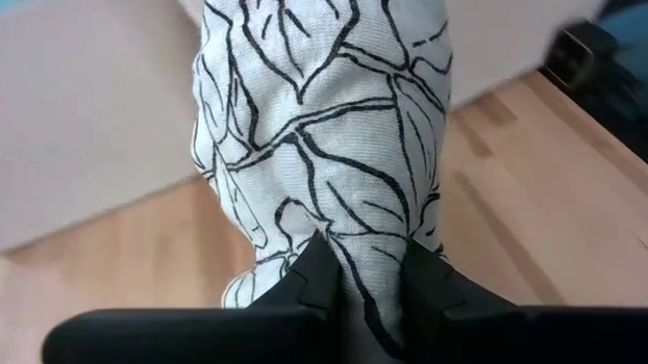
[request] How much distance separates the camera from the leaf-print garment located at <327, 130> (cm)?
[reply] 8.3 cm
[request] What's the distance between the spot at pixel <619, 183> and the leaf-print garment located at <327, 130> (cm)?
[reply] 30.7 cm
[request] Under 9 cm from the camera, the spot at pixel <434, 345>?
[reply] yes
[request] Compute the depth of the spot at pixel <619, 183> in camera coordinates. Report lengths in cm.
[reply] 27.0 cm
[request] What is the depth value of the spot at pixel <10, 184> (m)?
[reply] 0.323 m
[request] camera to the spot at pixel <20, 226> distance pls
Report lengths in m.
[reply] 0.375 m
